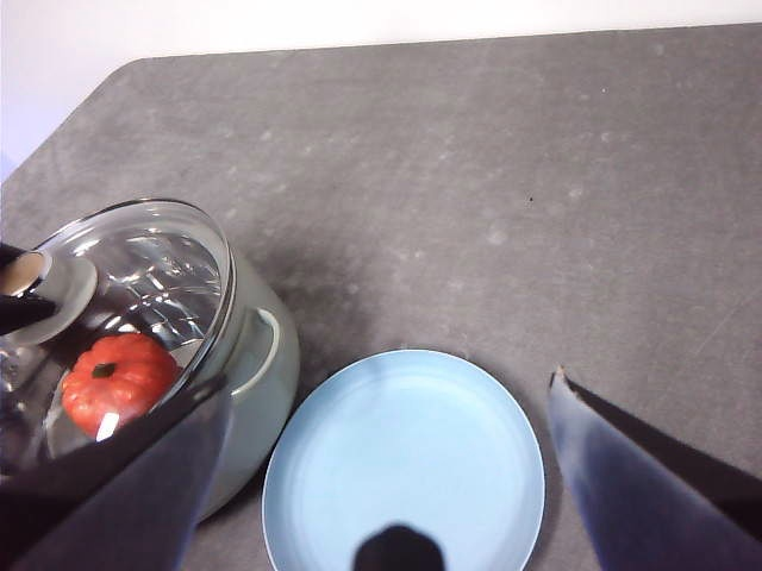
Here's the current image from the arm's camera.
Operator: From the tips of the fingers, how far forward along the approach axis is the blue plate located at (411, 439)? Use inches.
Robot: approximately 8.8in
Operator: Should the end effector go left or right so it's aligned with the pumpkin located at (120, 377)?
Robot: left
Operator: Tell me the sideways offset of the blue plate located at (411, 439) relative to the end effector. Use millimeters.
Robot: right by 17mm
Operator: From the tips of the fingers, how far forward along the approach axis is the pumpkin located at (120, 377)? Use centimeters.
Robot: approximately 21.9cm
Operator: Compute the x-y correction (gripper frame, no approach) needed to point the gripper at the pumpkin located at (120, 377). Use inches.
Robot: left by 7.5in, down by 5.1in
